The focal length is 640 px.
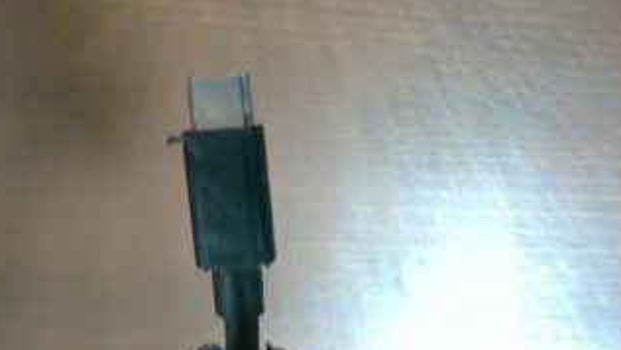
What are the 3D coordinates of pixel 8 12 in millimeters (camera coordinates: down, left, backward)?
(-26, 49, -98)

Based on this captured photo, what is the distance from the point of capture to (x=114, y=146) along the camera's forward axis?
112mm

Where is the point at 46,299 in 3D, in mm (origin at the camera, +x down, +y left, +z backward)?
(25, 52, -123)

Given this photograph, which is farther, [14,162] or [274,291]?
[274,291]

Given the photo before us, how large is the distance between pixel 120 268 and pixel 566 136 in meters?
0.09

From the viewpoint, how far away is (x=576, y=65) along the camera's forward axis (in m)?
0.12

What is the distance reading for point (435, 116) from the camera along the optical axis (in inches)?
4.77

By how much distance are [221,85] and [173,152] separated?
35 mm

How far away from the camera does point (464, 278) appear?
13.9cm

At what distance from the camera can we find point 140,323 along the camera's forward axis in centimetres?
12.9

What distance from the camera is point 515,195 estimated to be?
0.13 m

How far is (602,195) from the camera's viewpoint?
5.36 inches

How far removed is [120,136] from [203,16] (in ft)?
0.09

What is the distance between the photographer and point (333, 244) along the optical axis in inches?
5.09

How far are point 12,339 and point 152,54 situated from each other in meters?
0.07

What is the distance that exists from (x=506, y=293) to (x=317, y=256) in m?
0.04

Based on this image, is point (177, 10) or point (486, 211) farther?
point (486, 211)

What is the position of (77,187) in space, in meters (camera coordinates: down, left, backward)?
(0.002, 0.043, -0.114)

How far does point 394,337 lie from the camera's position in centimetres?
14.2

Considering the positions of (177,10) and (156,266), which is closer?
(177,10)

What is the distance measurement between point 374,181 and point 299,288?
27 millimetres
